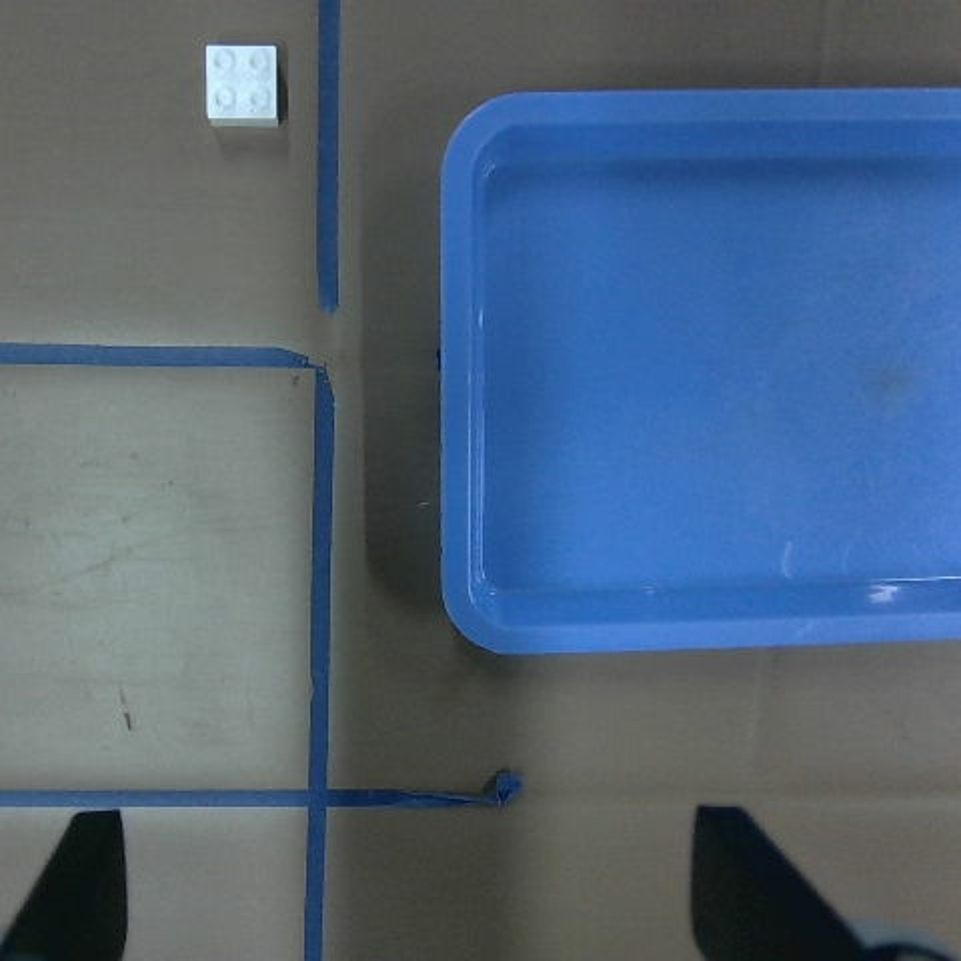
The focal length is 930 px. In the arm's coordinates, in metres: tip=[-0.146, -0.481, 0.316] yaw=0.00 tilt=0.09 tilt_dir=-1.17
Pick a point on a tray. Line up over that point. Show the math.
Tray: at (711, 289)
Where the gripper would land: (344, 480)
Gap right in the image ≈ 0.185 m
Gap up in the image ≈ 0.096 m
Image right, in the arm's axes = (cos(yaw), sin(yaw)) = (cos(0.00), sin(0.00)) = (1.000, 0.000)
Image up, in the arm's axes = (-sin(yaw), cos(yaw)) = (0.000, 1.000)
Move = gap right × image right + gap up × image up = 0.185 × (1.000, 0.000) + 0.096 × (0.000, 1.000) = (0.185, 0.096) m
Target = tip + move = (-0.146, -0.481) + (0.185, 0.096) = (0.039, -0.385) m
Length of the move = √(0.185² + 0.096²) = 0.208 m
Lined up before moving (within 0.02 m)? 0.208 ≥ 0.02, so no
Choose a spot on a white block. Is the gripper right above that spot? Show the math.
White block: at (241, 71)
Where the gripper would land: (344, 480)
Gap right in the image ≈ -0.047 m
Gap up in the image ≈ 0.196 m
Image right, in the arm's axes = (cos(yaw), sin(yaw)) = (cos(0.00), sin(0.00)) = (1.000, 0.000)
Image up, in the arm's axes = (-sin(yaw), cos(yaw)) = (0.000, 1.000)
Move = gap right × image right + gap up × image up = -0.047 × (1.000, 0.000) + 0.196 × (0.000, 1.000) = (-0.047, 0.196) m
Target = tip + move = (-0.146, -0.481) + (-0.047, 0.196) = (-0.193, -0.285) m
Length of the move = √((-0.047)² + 0.196²) = 0.202 m
Lined up (within 0.02 m)? 0.202 ≥ 0.02, so no
